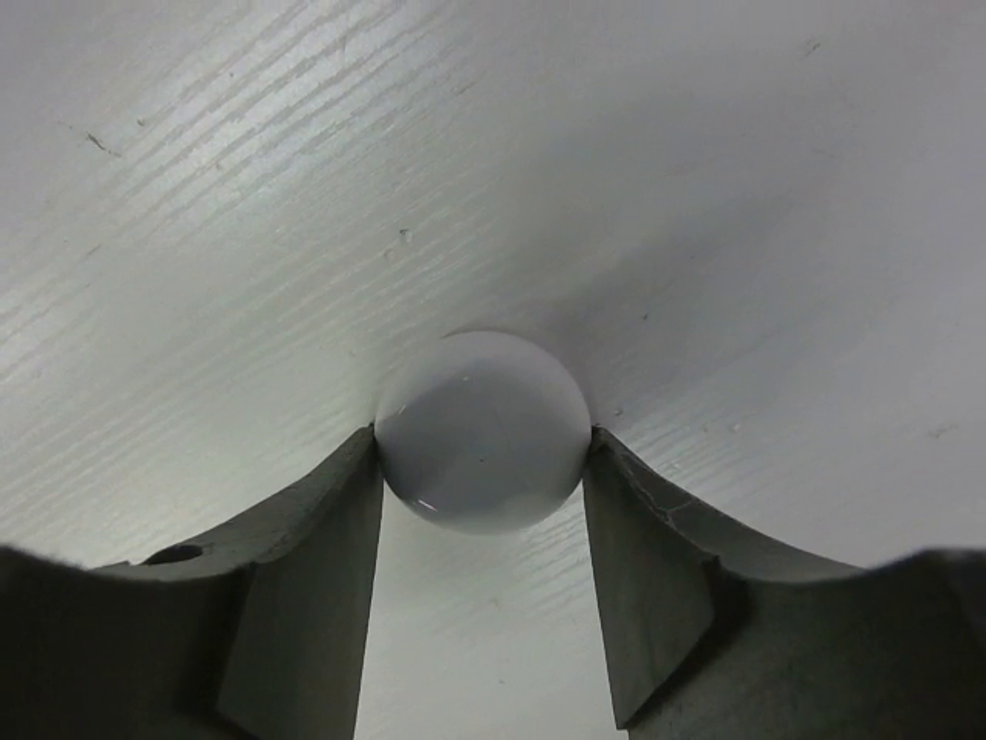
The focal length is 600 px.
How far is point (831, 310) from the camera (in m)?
0.14
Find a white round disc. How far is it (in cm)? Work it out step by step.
Position in the image: (486, 424)
Endpoints: (375, 432), (590, 432)
Size in the image = 590 − 375 = 215 px
Actual size ≈ 4.8 cm
Distance from the camera = focal length × actual size / size in the image = 600 × 4.8 / 215 = 13.4 cm
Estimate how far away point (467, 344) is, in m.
0.13
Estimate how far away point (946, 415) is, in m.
0.15
